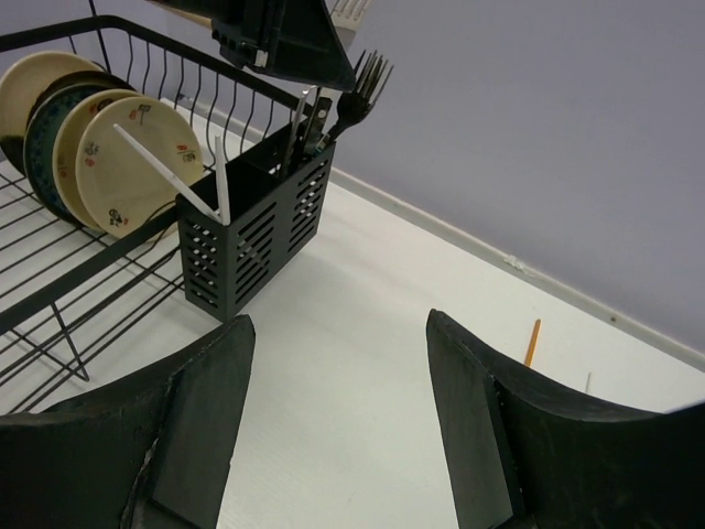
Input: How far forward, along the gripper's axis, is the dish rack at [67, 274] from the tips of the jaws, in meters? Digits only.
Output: 0.085
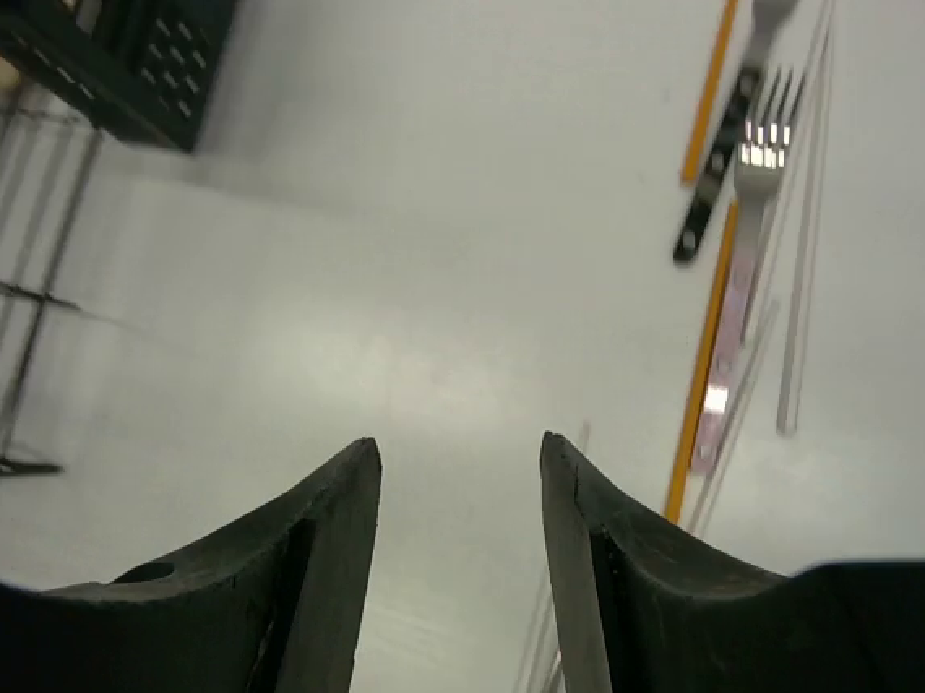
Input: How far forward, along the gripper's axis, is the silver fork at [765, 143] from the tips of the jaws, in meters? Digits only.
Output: 0.232
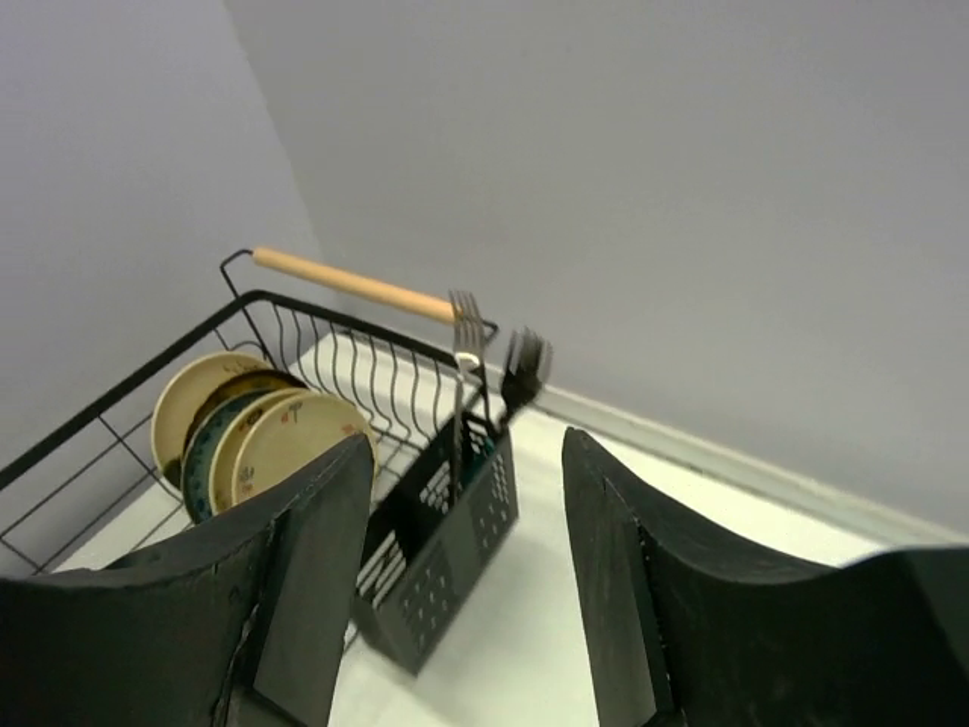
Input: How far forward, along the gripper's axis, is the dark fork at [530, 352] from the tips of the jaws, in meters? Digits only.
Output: 0.176
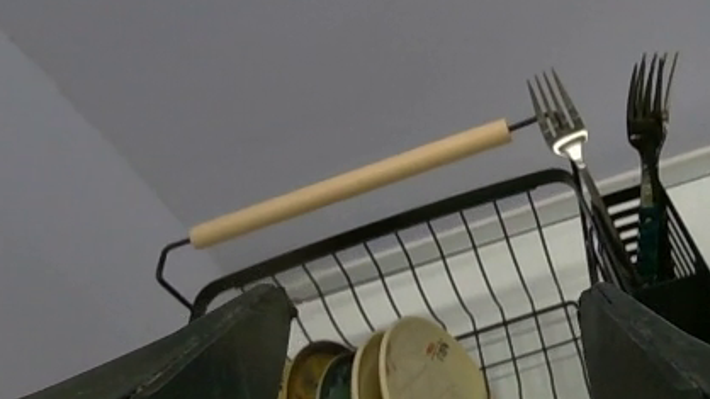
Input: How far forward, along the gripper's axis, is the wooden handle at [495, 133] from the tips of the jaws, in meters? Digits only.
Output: 0.257
